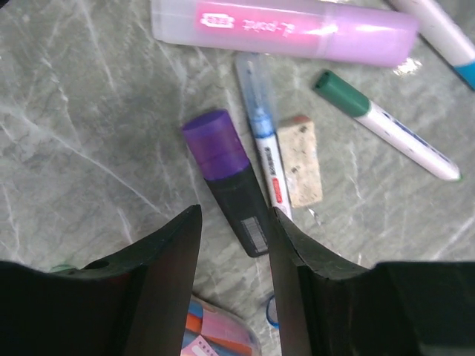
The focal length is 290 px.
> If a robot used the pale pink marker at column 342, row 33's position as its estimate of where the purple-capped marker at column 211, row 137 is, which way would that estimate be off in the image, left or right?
right
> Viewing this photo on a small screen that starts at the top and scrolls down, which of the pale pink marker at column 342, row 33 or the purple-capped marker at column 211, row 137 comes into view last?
the purple-capped marker
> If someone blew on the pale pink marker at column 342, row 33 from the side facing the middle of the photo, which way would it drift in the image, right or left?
right
